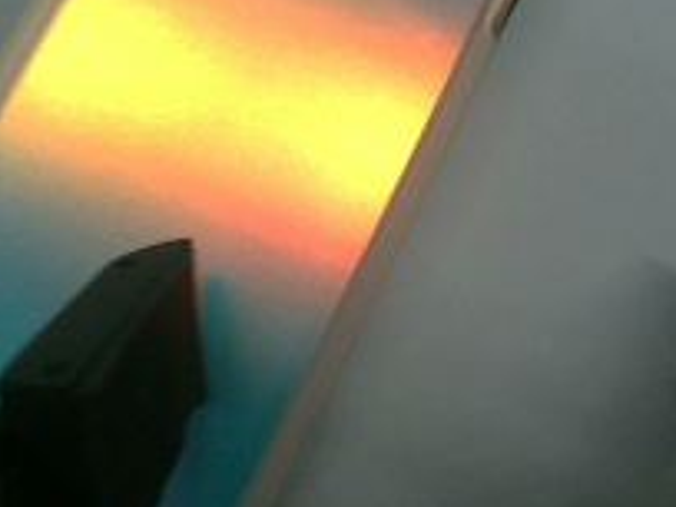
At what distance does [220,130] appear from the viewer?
11.3 cm

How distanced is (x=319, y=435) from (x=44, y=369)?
0.048 m

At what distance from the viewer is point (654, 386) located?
0.329 feet

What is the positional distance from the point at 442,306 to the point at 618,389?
0.028 m

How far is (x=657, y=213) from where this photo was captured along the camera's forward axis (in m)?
0.104

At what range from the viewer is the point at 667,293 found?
4.02 inches

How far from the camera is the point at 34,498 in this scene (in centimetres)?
6.3

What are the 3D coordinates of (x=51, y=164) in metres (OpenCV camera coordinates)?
(-0.044, -0.014, 0.114)

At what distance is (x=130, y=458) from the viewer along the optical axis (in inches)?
2.79

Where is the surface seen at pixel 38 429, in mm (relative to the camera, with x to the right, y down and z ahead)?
(-25, 15, 62)

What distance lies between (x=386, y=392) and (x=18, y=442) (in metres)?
0.054

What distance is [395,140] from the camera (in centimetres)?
11.0

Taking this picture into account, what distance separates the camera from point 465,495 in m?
0.100

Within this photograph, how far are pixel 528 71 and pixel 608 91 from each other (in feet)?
0.041

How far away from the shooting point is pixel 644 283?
103 mm

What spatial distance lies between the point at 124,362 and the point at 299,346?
4.0cm

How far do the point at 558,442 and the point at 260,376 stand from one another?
0.044m

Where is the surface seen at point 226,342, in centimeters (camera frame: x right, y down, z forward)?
(-1.6, 1.3, 10.7)
